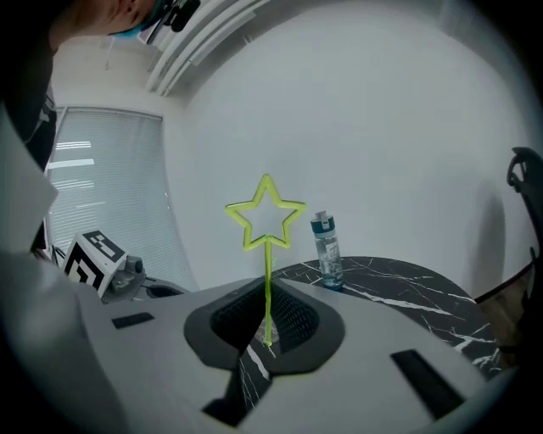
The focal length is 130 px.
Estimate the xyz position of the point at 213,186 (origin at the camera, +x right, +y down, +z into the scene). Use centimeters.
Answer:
(-48.1, -24.5, 97.8)

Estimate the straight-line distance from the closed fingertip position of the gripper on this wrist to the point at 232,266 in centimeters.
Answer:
96.0

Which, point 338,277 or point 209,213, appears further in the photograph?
point 209,213

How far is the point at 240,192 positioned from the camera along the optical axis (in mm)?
870

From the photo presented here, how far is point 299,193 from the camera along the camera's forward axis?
704 mm

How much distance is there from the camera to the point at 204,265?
108.8cm

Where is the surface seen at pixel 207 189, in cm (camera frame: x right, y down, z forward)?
(-55.0, -22.6, 100.9)

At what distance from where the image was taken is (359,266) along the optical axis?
430mm

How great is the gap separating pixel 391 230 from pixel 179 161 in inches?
71.36

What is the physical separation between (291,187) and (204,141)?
0.928 m

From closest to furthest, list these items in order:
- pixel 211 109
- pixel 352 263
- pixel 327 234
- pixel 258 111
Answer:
pixel 327 234
pixel 352 263
pixel 258 111
pixel 211 109

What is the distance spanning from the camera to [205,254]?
1.066 meters

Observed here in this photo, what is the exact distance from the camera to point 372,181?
0.514 m

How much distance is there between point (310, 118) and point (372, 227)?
66.9 centimetres

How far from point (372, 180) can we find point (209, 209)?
112.0cm

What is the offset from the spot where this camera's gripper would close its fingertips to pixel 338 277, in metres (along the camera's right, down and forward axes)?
(0.216, 0.140, 0.246)

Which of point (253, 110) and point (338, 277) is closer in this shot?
point (338, 277)

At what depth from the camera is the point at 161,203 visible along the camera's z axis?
95.4 centimetres

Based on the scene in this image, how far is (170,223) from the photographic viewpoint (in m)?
1.004

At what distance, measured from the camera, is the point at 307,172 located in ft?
2.168

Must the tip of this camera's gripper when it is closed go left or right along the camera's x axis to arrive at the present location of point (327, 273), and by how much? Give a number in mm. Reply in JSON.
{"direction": "right", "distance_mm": 182}

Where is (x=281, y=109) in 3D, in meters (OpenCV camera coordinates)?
(0.055, -0.651, 0.651)

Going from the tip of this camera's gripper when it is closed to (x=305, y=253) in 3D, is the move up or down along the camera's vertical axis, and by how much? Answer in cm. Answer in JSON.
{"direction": "down", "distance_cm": 17.2}

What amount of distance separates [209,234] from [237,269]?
38.7 cm

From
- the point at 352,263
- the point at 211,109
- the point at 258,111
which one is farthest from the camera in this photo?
the point at 211,109

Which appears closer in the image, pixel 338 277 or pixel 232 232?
pixel 338 277
